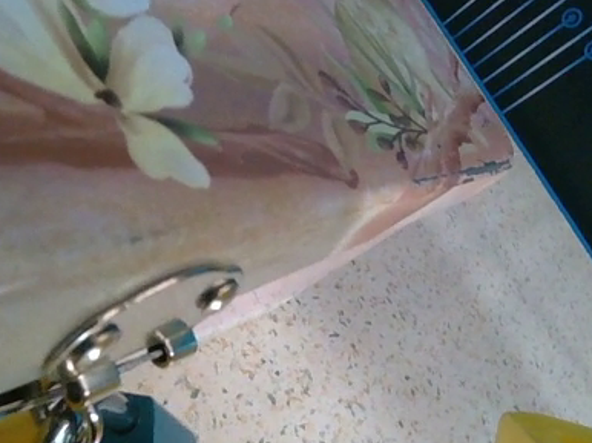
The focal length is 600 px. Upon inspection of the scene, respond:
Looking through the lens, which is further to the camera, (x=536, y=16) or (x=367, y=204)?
(x=536, y=16)

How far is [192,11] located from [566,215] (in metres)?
0.567

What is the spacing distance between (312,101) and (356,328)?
14.9cm

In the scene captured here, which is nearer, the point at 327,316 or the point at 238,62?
the point at 238,62

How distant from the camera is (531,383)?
0.293 metres

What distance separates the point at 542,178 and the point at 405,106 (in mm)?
521

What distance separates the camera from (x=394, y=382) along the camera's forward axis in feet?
0.697

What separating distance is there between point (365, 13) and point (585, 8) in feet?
1.715

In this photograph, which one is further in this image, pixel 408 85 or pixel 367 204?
pixel 408 85

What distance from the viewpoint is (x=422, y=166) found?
0.090m

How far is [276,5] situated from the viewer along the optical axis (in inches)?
3.30

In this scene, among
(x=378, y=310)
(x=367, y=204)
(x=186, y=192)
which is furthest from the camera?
(x=378, y=310)

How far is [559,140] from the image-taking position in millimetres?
569

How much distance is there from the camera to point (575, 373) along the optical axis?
13.48 inches

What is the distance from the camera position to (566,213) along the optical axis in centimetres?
56.7

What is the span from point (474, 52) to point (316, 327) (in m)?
0.484

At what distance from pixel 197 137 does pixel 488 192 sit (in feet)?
1.221

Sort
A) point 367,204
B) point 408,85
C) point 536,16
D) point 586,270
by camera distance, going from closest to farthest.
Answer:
point 367,204
point 408,85
point 586,270
point 536,16

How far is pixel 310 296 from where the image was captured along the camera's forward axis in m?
0.204

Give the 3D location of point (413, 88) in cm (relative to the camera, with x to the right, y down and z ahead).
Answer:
(2.1, -2.4, 10.6)

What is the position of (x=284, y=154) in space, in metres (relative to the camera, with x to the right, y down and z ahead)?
(-0.001, -0.007, 0.065)

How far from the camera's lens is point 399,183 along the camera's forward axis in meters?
0.082

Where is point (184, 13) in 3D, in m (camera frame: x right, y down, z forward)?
(-0.012, -0.023, 0.066)
